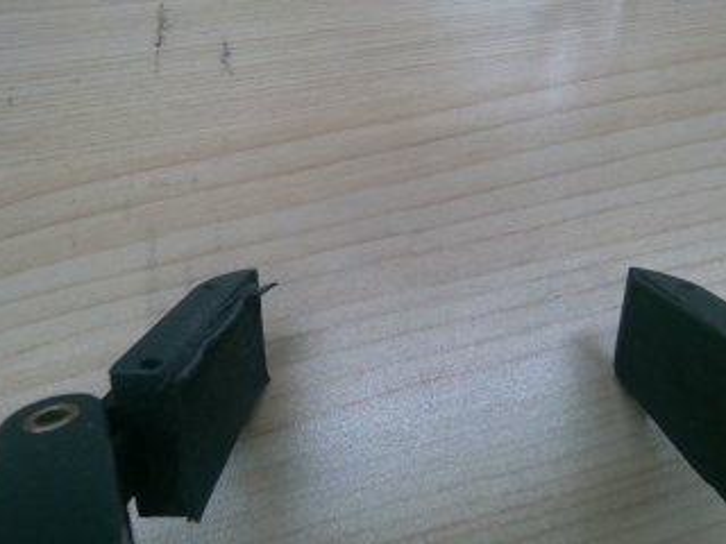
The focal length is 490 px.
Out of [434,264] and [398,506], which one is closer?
[398,506]

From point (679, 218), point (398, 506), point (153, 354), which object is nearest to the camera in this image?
point (153, 354)

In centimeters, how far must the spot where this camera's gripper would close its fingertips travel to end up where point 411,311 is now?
0.6

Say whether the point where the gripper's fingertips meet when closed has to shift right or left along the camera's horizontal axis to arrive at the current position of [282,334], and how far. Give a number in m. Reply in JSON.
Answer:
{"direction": "left", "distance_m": 0.035}

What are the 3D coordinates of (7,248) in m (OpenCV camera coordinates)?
(-0.092, -0.006, 0.132)

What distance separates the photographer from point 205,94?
0.152 meters

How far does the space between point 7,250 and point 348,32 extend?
117 millimetres

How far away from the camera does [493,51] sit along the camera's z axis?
0.153 meters

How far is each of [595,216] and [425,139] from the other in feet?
0.167

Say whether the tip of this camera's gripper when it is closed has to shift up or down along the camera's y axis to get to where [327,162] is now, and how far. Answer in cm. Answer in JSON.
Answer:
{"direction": "up", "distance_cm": 3.8}

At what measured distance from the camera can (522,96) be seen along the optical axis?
0.144 meters

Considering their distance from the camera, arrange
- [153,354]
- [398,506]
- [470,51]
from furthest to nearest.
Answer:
[470,51], [398,506], [153,354]

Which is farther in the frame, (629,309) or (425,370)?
(425,370)

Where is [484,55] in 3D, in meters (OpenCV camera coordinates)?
(0.038, -0.068, 0.153)

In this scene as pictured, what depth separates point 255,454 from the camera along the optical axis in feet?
0.346

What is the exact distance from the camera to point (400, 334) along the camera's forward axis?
115mm

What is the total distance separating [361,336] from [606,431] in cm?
5.7

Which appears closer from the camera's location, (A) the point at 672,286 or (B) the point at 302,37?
(A) the point at 672,286

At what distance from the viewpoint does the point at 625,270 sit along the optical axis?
119 millimetres

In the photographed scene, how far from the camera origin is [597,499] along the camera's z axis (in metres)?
0.097

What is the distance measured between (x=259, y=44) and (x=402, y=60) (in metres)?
0.047

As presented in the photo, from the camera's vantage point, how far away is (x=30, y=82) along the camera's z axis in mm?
160

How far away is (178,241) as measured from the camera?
0.423ft

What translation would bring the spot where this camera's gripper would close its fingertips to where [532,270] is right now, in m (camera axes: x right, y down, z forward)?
(0.026, -0.008, 0.007)

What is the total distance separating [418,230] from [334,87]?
56mm

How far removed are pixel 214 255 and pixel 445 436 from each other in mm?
71

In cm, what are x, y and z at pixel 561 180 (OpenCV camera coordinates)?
(5.4, -2.5, 13.0)
